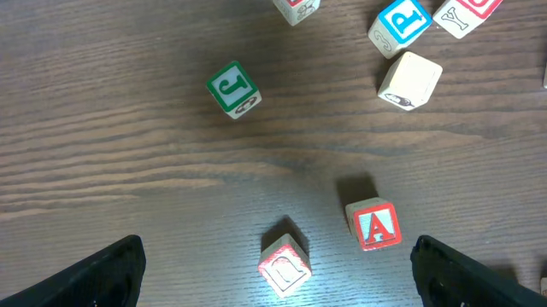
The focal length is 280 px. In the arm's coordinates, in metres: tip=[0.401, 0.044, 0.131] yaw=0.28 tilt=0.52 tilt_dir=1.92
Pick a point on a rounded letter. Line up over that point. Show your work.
Rounded letter: pixel (285, 266)
Where the gripper would land: (280, 205)
Error right in the picture ≈ 0.004 m
Error up in the picture ≈ -0.041 m
Picture right, in the arm's axes = (cos(yaw), sin(yaw)) = (cos(0.28), sin(0.28)) = (0.961, 0.276)
Picture up, in the arm's axes = (-sin(yaw), cos(yaw)) = (-0.276, 0.961)
Move = error right × picture right + error up × picture up = 0.004 × (0.961, 0.276) + (-0.041) × (-0.276, 0.961) = (0.015, -0.038) m
New position = tip + move = (0.401, 0.044) + (0.015, -0.038) = (0.416, 0.006) m
Distance to move = √(0.015² + (-0.038)²) = 0.041 m
Lined up already (within 0.02 m)? 0.041 ≥ 0.02, so no
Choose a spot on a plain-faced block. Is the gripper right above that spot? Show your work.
Plain-faced block: pixel (410, 78)
Where the gripper would land: (280, 205)
Error right in the picture ≈ 0.095 m
Error up in the picture ≈ 0.096 m
Picture right, in the arm's axes = (cos(yaw), sin(yaw)) = (cos(0.28), sin(0.28)) = (0.961, 0.276)
Picture up, in the arm's axes = (-sin(yaw), cos(yaw)) = (-0.276, 0.961)
Move = error right × picture right + error up × picture up = 0.095 × (0.961, 0.276) + 0.096 × (-0.276, 0.961) = (0.065, 0.118) m
New position = tip + move = (0.401, 0.044) + (0.065, 0.118) = (0.466, 0.162) m
Distance to move = √(0.065² + 0.118²) = 0.135 m
Lined up (within 0.02 m)? 0.135 ≥ 0.02, so no
